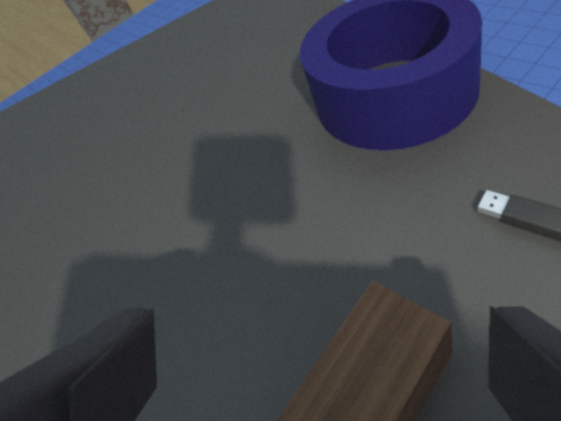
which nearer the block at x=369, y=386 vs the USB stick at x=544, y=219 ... The block.
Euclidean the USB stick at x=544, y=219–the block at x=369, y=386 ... 11.6 cm.
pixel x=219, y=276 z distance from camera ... 24.9 cm.
